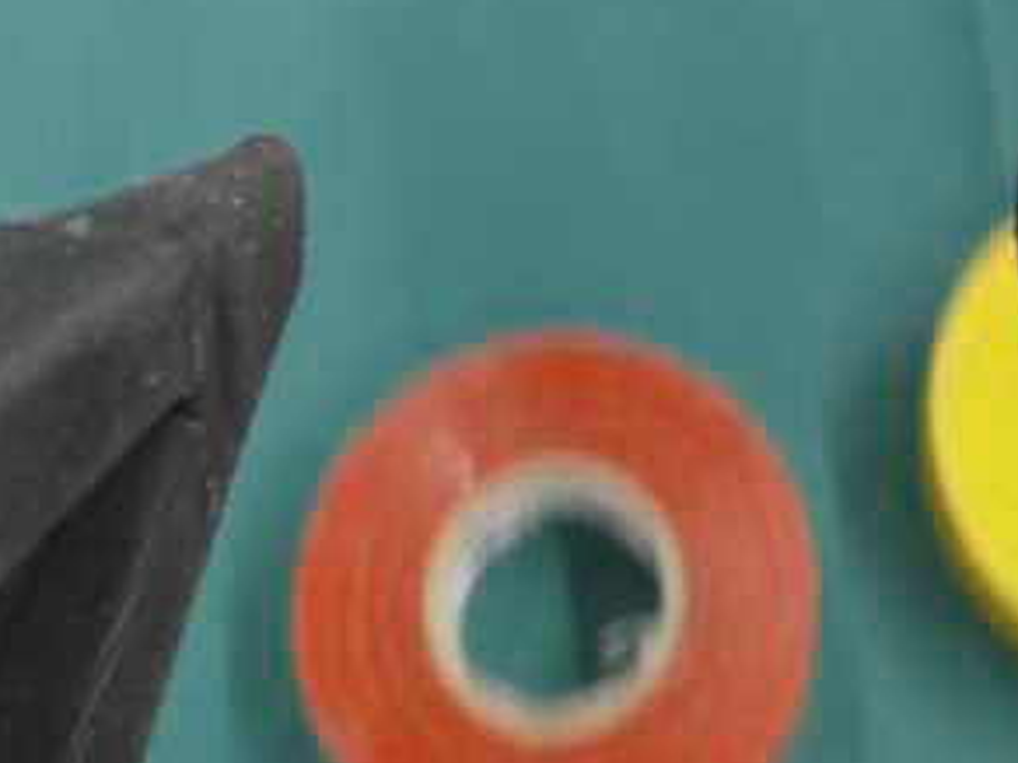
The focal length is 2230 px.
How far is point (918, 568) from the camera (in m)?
0.331
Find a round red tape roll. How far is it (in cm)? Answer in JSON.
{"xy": [533, 425], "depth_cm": 32.4}
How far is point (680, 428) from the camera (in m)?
0.322
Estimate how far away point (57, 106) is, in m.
0.368
